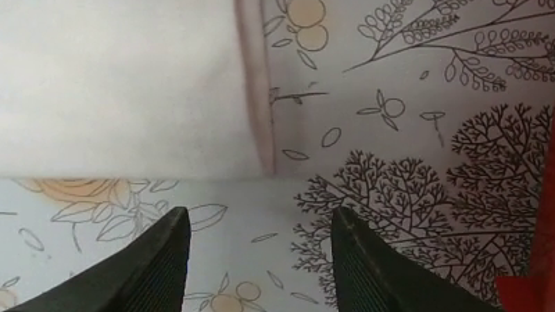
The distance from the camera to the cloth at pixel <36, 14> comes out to 16.1 centimeters.
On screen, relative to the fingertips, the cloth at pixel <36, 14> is higher.
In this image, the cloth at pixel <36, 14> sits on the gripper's left.
